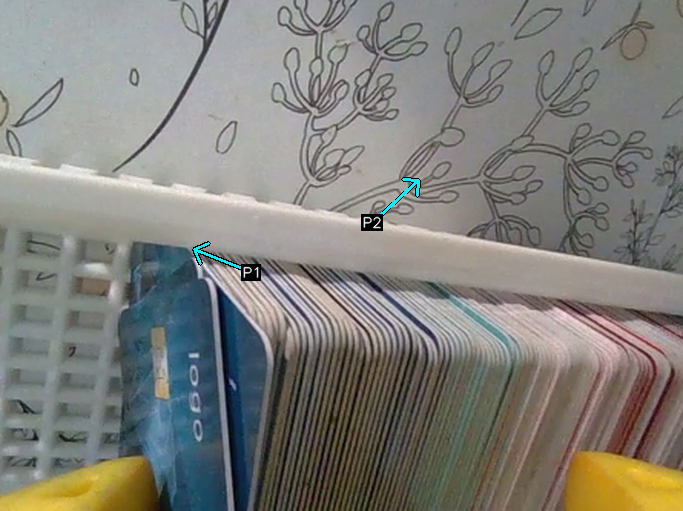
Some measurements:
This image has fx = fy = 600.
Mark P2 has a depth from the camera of 13 cm.
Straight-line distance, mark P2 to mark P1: 6 cm.
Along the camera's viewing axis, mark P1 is 8 cm out.
